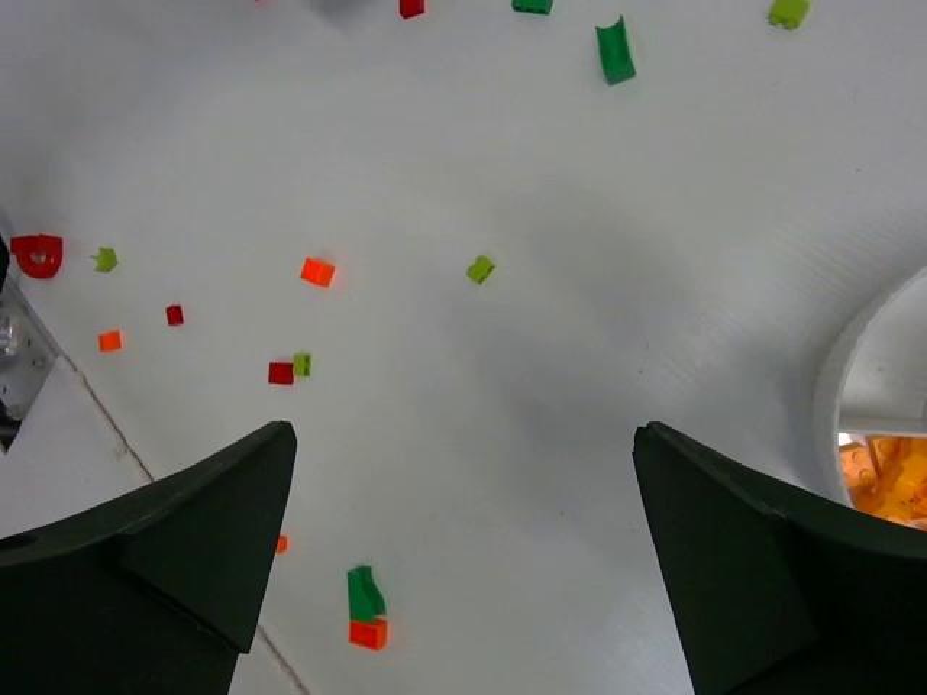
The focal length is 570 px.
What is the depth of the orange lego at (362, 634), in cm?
39.0
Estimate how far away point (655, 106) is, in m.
0.318
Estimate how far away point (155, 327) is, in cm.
48.2
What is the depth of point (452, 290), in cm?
36.7
